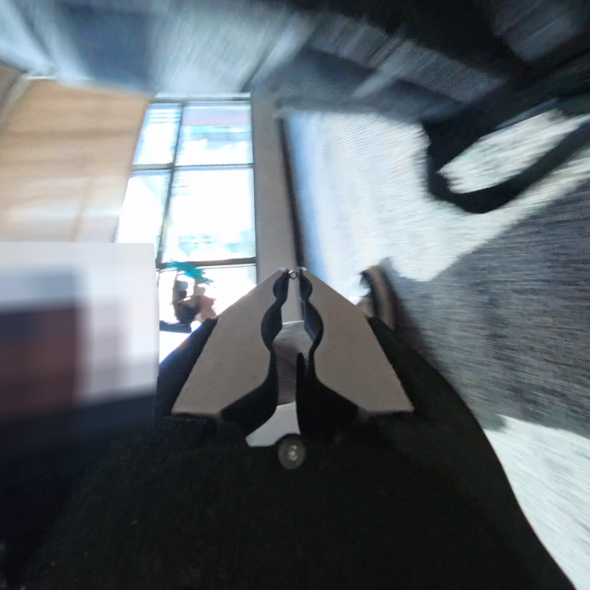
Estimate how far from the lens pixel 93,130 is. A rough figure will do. Roughly 2.41 meters from the viewpoint.
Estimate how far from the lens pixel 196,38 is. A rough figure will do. Roughly 0.12 meters from the viewpoint.
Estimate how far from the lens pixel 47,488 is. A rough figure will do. Roughly 0.33 meters from the viewpoint.
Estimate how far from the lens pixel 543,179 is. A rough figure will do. Roughly 0.20 meters from the viewpoint.
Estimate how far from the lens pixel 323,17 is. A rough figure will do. Roughly 0.10 meters from the viewpoint.
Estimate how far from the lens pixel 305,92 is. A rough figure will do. Roughly 0.16 meters from the viewpoint.
